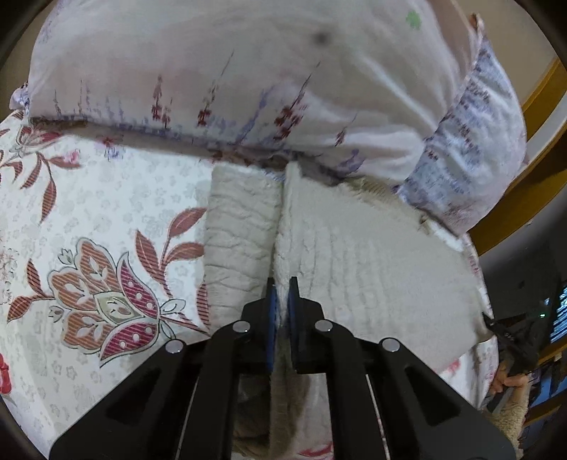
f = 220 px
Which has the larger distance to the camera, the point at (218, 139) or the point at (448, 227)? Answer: point at (448, 227)
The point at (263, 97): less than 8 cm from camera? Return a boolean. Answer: False
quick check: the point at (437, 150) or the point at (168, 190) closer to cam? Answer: point at (168, 190)
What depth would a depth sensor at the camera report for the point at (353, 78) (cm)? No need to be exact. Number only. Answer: 13
